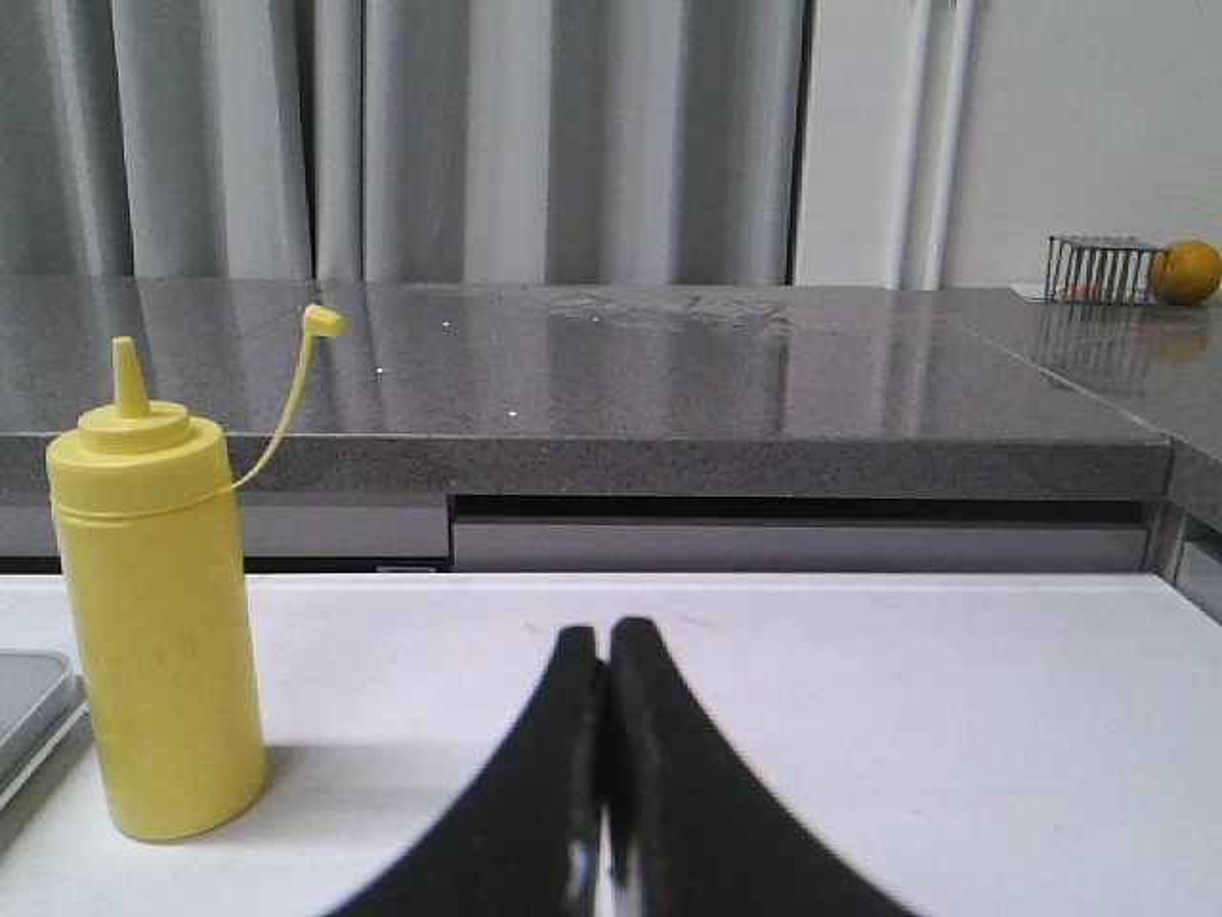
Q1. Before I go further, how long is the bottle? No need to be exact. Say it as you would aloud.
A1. Nineteen centimetres

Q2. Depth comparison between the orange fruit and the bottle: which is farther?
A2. The orange fruit

